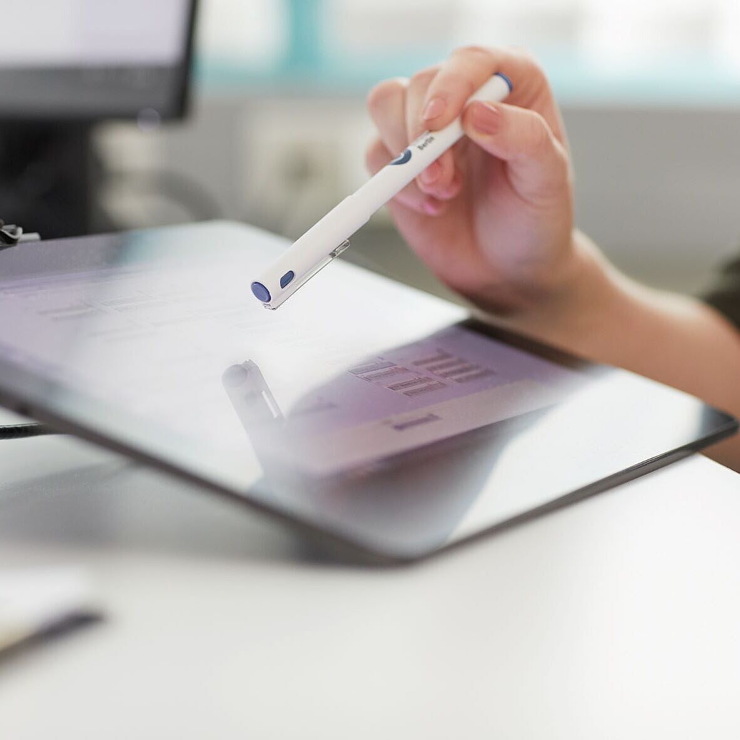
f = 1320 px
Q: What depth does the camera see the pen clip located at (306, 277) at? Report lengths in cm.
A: 48.5 cm.
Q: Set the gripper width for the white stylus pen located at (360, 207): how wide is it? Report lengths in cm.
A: 1.1 cm.
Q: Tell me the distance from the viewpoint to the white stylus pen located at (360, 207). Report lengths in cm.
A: 50.9 cm.
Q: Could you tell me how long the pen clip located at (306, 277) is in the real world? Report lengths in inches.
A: 1.5 in.
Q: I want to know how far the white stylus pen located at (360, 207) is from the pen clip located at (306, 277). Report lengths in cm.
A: 4.2 cm.
